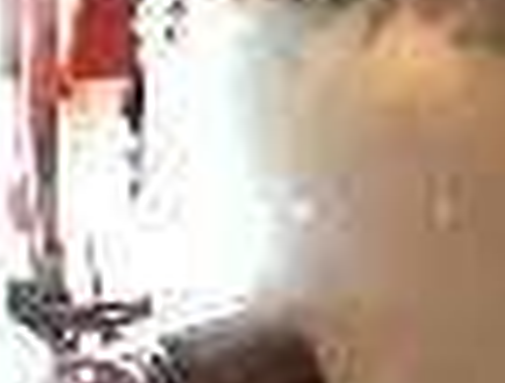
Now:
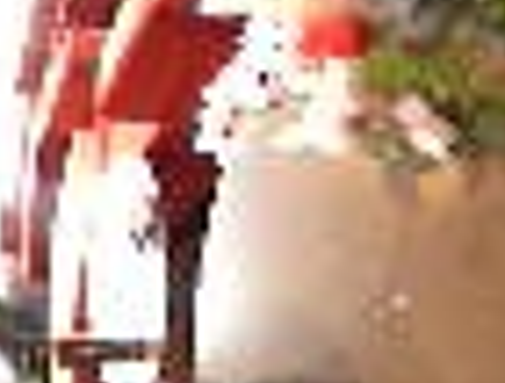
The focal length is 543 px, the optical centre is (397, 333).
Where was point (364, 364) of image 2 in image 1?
[293, 285]
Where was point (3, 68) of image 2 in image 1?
out of view
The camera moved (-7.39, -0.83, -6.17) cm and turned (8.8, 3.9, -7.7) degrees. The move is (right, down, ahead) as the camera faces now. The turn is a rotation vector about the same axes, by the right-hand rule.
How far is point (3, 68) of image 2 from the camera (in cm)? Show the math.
Same point in image 1: out of view, so can't triangulate
Estimated depth: about 381.6 cm
